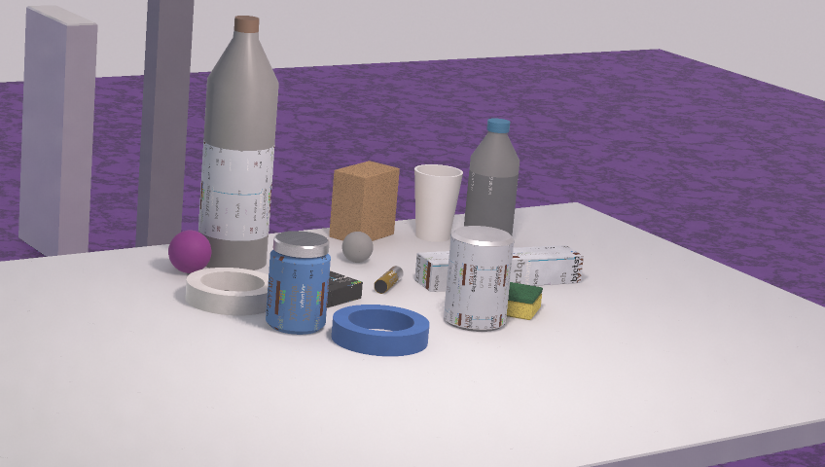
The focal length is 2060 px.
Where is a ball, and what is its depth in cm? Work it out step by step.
Location: (190, 251)
Edges: (168, 251), (210, 251)
Size in the image = 210 - 168 = 42 px
Real size ≈ 5.1 cm
Distance from the camera = focal length · real size / size in the image = 2060 · 5.1 / 42 = 250.1 cm
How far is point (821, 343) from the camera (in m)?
2.476
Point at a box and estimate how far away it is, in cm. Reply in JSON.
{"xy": [364, 200], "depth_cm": 269.2}
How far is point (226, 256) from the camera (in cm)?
254.6
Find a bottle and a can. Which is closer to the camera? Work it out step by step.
Bottle: pixel (493, 180), depth ≈ 270.8 cm
Can: pixel (478, 278), depth ≈ 238.7 cm
Depths: 238.7 < 270.8
Closer: can
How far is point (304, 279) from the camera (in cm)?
232.1
